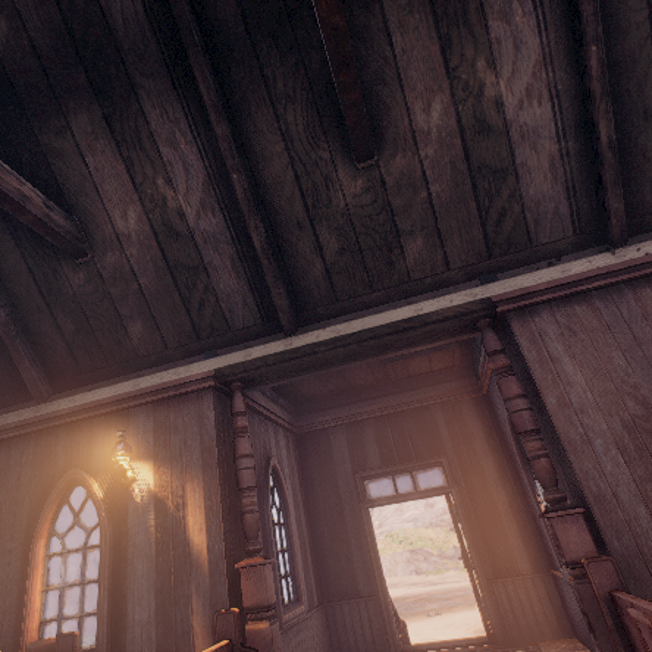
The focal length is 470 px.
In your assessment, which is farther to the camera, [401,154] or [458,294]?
[458,294]

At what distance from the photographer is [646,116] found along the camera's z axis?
5397mm

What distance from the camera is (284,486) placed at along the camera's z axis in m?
8.15

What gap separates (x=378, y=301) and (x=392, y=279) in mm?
353

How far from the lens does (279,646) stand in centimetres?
537

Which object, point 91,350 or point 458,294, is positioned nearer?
point 458,294

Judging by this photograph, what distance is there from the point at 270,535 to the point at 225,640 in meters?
2.73

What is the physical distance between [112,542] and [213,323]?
3000mm

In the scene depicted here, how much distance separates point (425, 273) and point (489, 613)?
5731mm

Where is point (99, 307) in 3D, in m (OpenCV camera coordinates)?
(-3.26, -0.27, 6.40)

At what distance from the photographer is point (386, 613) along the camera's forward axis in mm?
8544

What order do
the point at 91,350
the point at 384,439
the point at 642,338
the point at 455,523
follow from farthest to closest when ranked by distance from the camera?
1. the point at 384,439
2. the point at 455,523
3. the point at 91,350
4. the point at 642,338

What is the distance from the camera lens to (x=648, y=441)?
5128 millimetres

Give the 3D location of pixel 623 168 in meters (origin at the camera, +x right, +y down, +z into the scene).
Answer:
(3.34, -1.83, 5.62)

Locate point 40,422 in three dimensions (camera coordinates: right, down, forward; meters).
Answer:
(-4.26, 1.42, 6.71)

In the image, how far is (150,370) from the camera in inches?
266

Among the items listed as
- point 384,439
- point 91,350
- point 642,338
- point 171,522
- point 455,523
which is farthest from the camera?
point 384,439

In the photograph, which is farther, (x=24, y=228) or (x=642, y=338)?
(x=24, y=228)

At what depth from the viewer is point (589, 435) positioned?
17.2ft

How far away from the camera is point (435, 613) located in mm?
18514

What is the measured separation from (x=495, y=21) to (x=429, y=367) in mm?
5800

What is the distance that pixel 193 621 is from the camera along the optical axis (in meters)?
5.41

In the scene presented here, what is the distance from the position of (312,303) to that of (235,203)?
166cm
